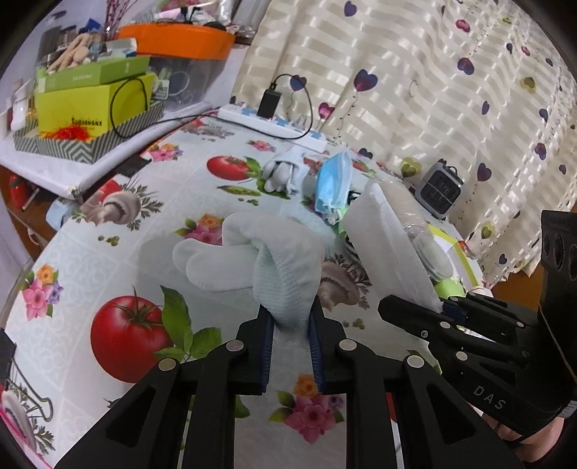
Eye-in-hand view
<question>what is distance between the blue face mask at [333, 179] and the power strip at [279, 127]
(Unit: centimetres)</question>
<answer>23.5cm.</answer>
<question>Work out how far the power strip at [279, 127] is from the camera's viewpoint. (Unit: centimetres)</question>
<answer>40.0cm.</answer>
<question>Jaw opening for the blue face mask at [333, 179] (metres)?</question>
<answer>0.038m.</answer>
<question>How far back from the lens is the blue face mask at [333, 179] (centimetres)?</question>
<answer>24.2cm.</answer>
